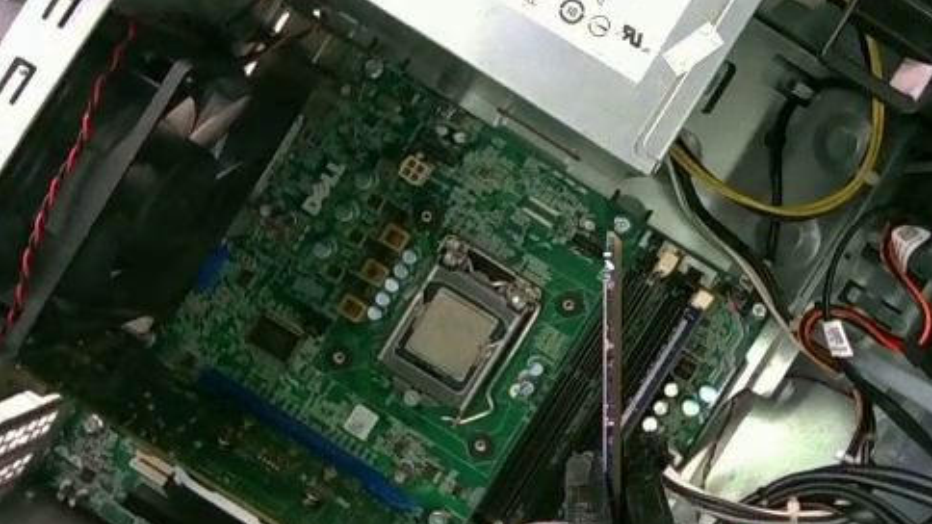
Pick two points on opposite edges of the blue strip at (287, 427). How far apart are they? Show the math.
True size ≈ 11.1 cm
Endpoints: (203, 373), (414, 508)
Apparent size = √((414 − 203)² + (508 − 373)²) = 250 px
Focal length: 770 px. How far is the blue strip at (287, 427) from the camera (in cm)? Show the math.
Depth = focal length × true size / apparent size = 770 × 11.1 / 250 = 34.2 cm
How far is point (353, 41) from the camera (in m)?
0.342
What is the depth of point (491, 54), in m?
0.201
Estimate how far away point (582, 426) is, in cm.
33.7
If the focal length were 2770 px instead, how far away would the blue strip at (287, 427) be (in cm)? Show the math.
Depth = focal length × true size / apparent size = 2770 × 11.1 / 250 = 123.0 cm
